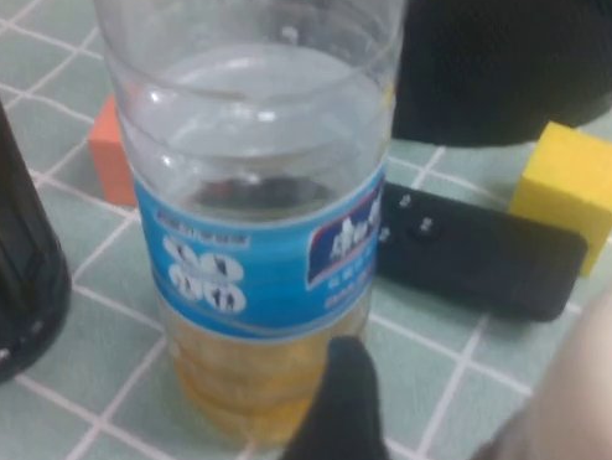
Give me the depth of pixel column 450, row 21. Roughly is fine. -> Looks like 32 cm.
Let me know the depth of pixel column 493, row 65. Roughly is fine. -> Approximately 33 cm.
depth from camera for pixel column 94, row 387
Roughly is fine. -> About 27 cm from the camera.
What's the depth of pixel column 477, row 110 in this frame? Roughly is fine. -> It's roughly 35 cm from the lens.
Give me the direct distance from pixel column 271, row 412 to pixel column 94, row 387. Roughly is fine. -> 7 cm or so.
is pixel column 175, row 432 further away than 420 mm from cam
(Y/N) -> N
